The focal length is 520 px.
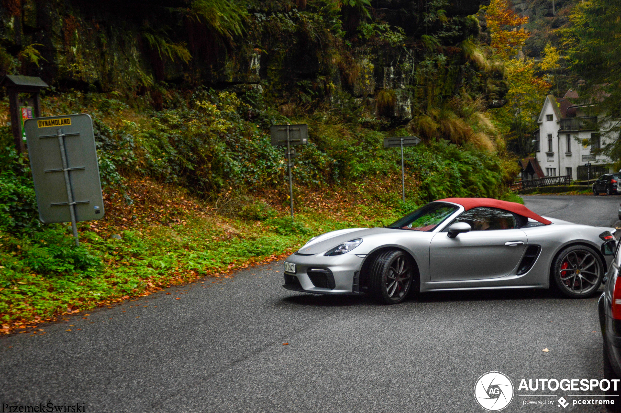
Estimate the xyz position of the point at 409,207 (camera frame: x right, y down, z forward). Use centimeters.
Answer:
(385, 4, 2025)

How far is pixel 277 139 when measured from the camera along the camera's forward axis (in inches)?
576

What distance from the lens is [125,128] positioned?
13898 millimetres

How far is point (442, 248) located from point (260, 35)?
683 inches

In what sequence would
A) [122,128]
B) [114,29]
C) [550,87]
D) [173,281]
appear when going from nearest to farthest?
[173,281], [122,128], [114,29], [550,87]

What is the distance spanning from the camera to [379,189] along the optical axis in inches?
819

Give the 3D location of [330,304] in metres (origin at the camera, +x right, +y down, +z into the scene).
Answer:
(0.26, 1.26, 6.75)

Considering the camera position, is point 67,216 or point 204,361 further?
point 67,216

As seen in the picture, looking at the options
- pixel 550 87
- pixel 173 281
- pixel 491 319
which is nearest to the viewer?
pixel 491 319

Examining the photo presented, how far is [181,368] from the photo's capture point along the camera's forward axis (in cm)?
439

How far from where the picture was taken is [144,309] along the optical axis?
6.80m

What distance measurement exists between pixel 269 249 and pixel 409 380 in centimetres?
804

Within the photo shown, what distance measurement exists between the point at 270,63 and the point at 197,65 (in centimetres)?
377

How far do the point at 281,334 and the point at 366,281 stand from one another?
156cm

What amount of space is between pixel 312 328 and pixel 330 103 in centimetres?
1918

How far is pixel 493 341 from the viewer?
495 centimetres

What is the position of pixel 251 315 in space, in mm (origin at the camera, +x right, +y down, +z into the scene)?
(-717, 1313, 6297)

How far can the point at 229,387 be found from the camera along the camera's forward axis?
3.92 m

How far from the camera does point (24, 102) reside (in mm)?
10156

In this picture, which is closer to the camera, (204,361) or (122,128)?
(204,361)

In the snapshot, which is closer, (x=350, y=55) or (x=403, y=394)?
(x=403, y=394)

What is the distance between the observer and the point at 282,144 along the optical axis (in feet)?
48.1

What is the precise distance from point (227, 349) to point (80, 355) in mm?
1353
